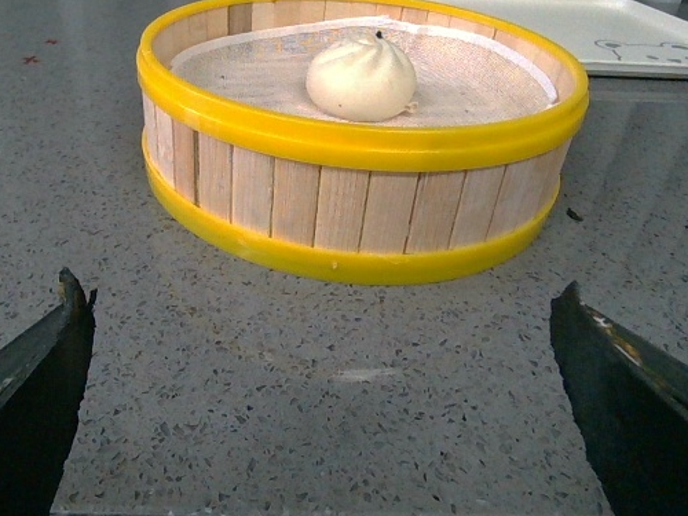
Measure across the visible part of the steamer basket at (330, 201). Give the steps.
Real size ≈ 18.0 cm
Edges: (145, 115), (563, 159)
Apparent size = sqrt((563 - 145)^2 + (159 - 115)^2) = 420 px
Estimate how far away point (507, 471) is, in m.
0.156
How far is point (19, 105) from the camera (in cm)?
35.4
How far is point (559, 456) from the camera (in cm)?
16.0
